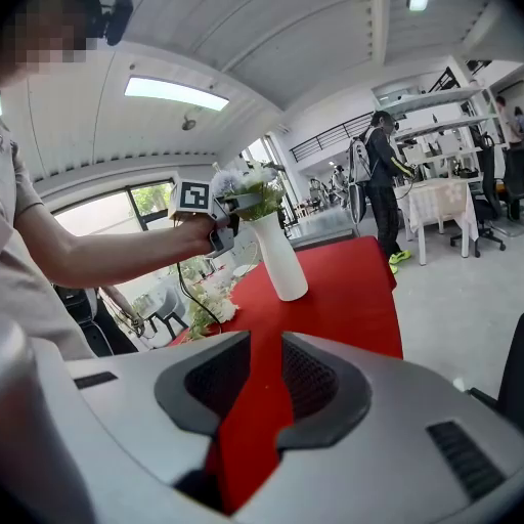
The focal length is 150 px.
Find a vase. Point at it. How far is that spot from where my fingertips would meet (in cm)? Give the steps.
Where the fingertips would meet: pixel (259, 331), depth: about 10.7 cm
Vase: pixel (281, 262), depth: about 38.8 cm
Forward = object depth - fingertip depth = 38.8 - 10.7 = 28.1 cm
Right of the fingertips: about 4.0 cm
Down from the fingertips: about -4.3 cm
Distance = sqrt(forward^2 + right^2 + down^2) = sqrt(28.1^2 + 4.0^2 + (-4.3)^2) = 28.7 cm
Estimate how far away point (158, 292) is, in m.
2.53
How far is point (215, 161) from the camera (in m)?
3.32
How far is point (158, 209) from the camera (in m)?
2.52
